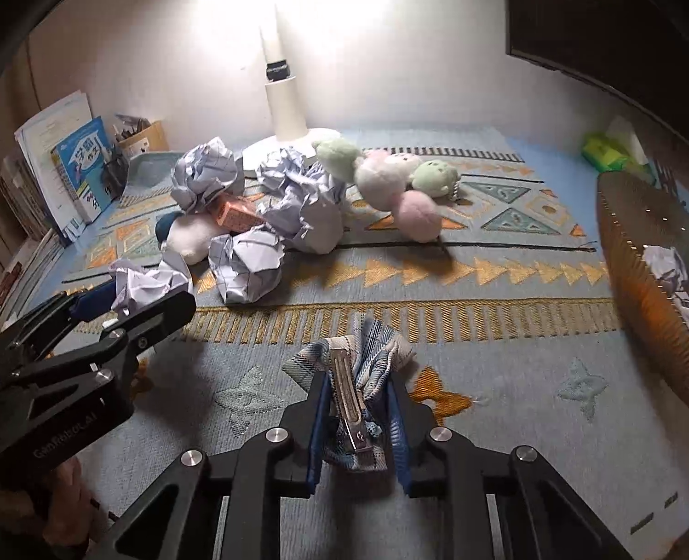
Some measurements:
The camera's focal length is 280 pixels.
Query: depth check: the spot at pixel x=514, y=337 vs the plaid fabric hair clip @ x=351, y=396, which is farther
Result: spot at pixel x=514, y=337
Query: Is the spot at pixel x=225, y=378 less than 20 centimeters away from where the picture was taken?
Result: yes
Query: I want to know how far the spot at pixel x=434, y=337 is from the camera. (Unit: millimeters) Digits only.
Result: 157
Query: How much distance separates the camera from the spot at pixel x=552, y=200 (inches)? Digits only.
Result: 9.8
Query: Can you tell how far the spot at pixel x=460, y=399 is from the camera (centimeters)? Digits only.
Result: 12.9
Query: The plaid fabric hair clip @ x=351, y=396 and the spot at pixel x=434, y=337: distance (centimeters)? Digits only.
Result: 6.8
